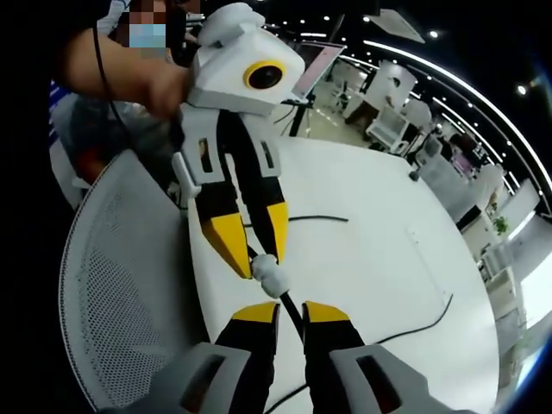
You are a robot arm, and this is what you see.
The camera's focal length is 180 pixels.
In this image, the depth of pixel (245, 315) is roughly 8.2 centimeters.
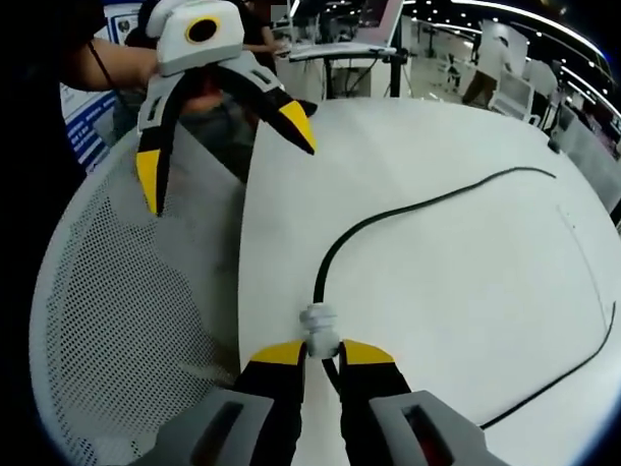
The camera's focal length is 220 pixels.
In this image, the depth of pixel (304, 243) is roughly 22.7 centimeters.
